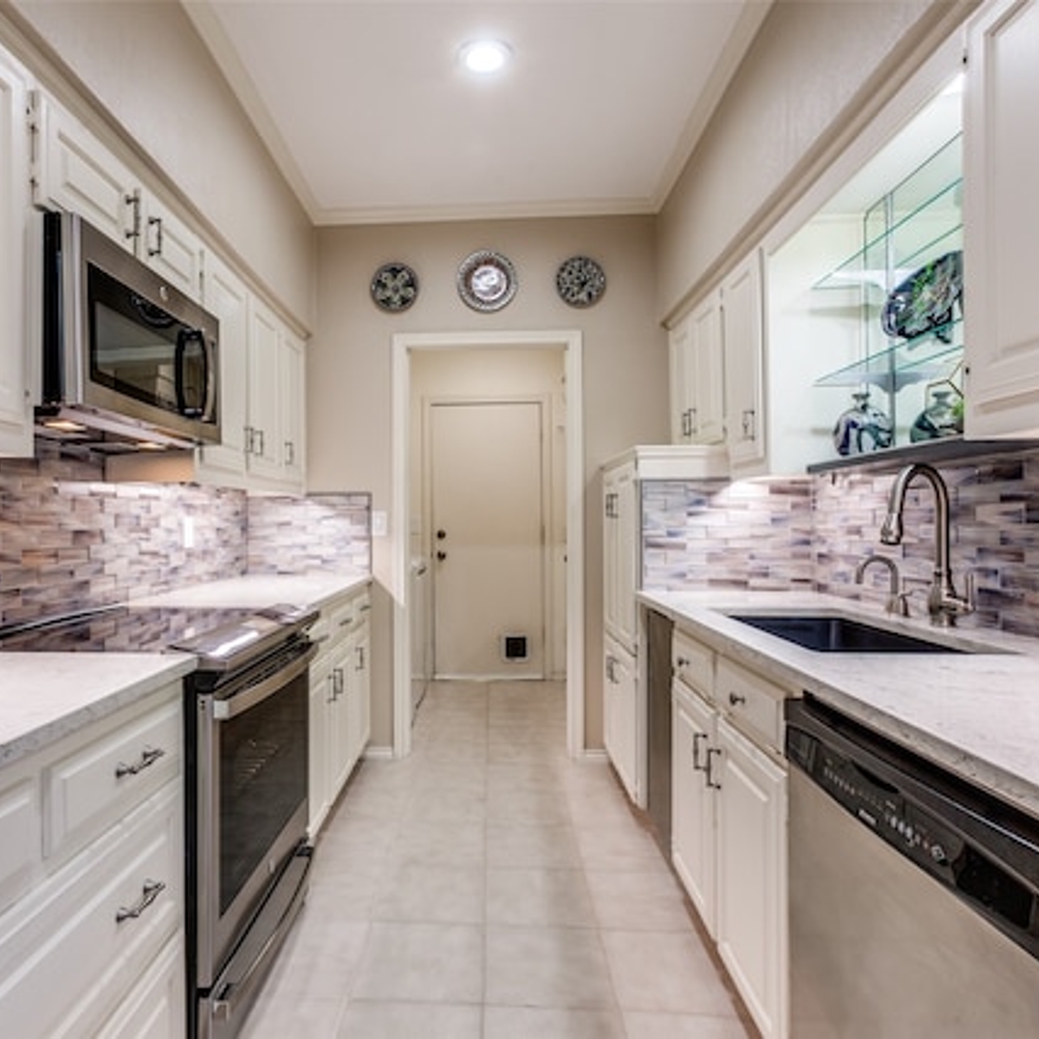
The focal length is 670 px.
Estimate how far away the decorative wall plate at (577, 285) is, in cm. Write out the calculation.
Opposite edges: (581, 254), (581, 309)
Physical size ≈ 26.8 cm
Size in pixels = 309 − 254 = 55 px
Distance = focal length × physical size ÷ size in pixels = 670 × 26.8 ÷ 55 = 326.5 cm
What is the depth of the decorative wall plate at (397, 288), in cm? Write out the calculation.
Opposite edges: (394, 261), (394, 314)
Physical size ≈ 26.4 cm
Size in pixels = 314 − 261 = 53 px
Distance = focal length × physical size ÷ size in pixels = 670 × 26.4 ÷ 53 = 333.7 cm
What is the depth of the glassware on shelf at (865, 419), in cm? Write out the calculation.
Opposite edges: (861, 390), (861, 454)
Physical size ≈ 18.4 cm
Size in pixels = 454 − 390 = 64 px
Distance = focal length × physical size ÷ size in pixels = 670 × 18.4 ÷ 64 = 192.6 cm
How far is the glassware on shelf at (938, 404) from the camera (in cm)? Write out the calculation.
Opposite edges: (936, 380), (936, 439)
Physical size ≈ 14.6 cm
Size in pixels = 439 − 380 = 59 px
Distance = focal length × physical size ÷ size in pixels = 670 × 14.6 ÷ 59 = 165.8 cm
